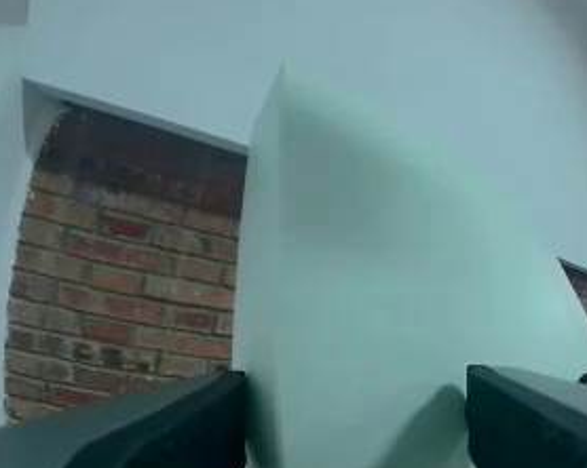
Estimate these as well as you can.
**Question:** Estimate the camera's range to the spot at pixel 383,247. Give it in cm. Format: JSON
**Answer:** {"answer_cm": 10.2}

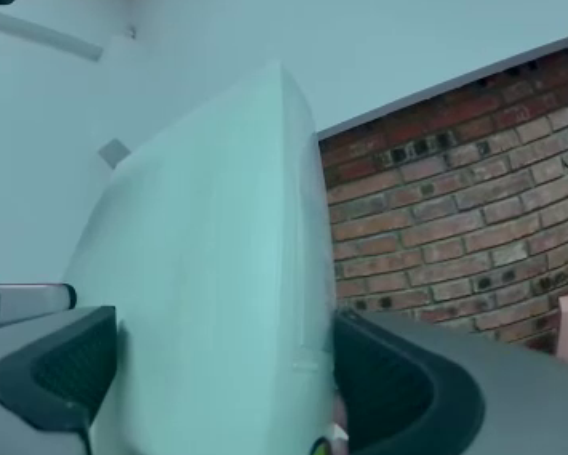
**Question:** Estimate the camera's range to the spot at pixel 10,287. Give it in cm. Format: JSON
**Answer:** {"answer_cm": 9.6}

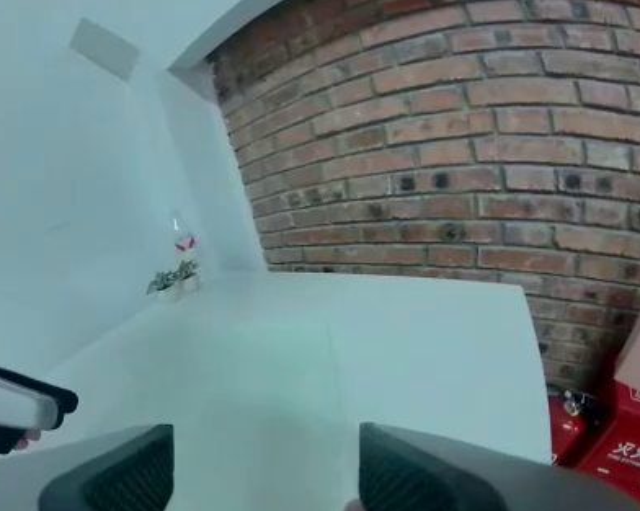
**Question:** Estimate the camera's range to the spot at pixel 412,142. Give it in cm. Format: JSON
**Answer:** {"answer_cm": 56.9}

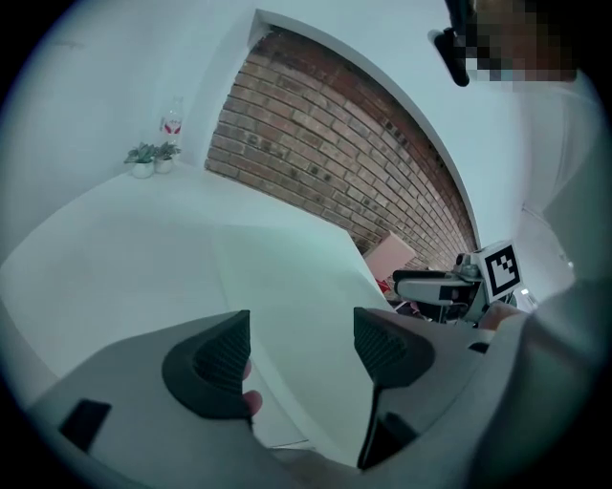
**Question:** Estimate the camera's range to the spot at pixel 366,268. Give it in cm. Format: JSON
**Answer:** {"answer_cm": 46.8}

